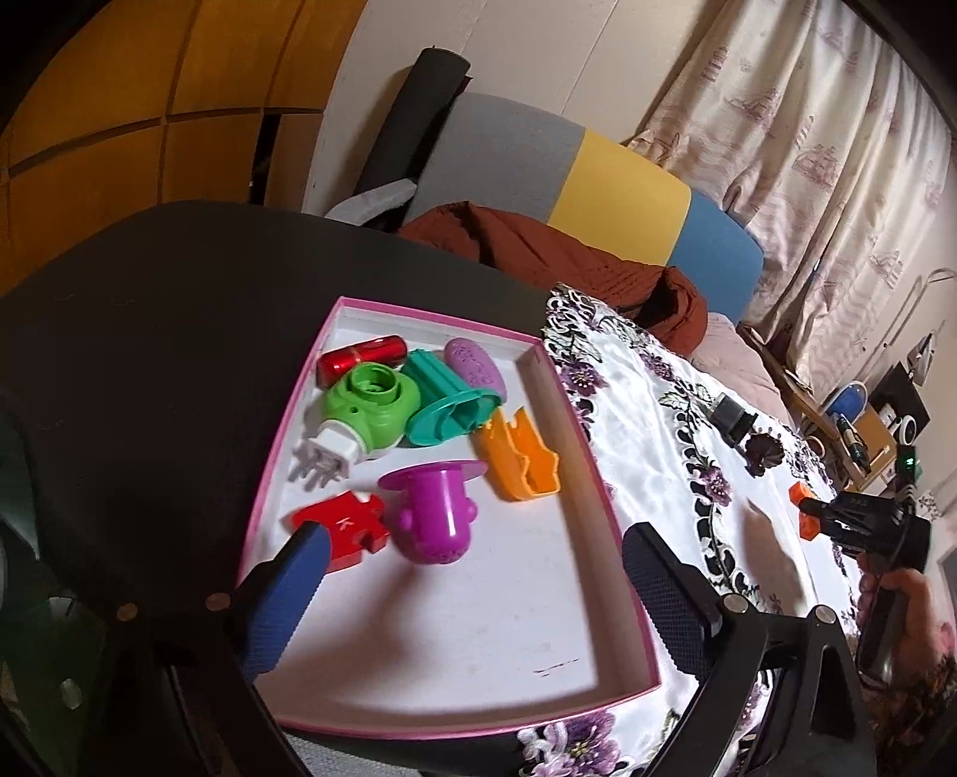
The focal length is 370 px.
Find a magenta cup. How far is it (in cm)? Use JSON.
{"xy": [433, 517], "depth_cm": 16.3}
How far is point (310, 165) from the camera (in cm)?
102.7
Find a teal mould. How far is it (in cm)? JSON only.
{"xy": [445, 403], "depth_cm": 21.3}
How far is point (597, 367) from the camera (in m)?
0.38
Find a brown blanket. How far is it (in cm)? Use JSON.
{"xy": [538, 251], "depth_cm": 72.9}
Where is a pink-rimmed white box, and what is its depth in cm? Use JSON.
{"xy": [598, 471], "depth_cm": 22.5}
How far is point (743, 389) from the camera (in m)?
0.69
